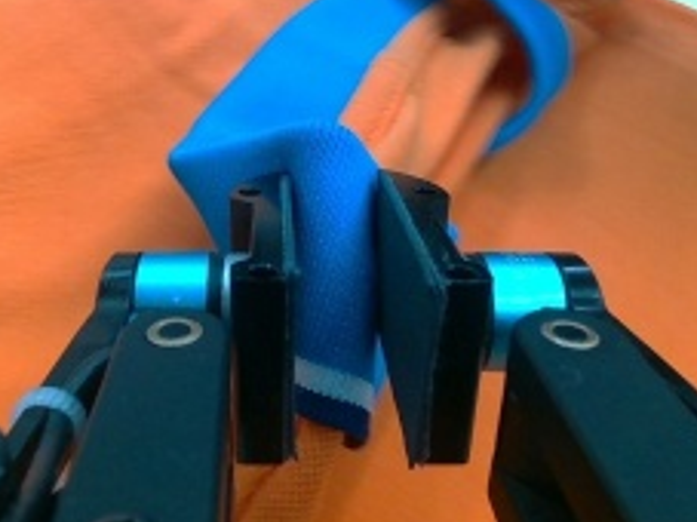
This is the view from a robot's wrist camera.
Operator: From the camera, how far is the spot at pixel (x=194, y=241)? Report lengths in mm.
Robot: Close to 167 millimetres.
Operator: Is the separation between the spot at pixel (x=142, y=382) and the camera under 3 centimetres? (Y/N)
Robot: N
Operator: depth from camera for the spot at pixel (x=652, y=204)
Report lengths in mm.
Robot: Looks like 236 millimetres.
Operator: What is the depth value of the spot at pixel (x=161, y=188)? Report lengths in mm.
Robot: Somewhere near 176 millimetres.
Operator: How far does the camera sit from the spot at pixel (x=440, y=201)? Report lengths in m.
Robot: Approximately 0.099 metres.
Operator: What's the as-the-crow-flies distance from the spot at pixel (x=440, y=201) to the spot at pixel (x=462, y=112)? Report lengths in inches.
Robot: About 4.3 inches, straight-line.
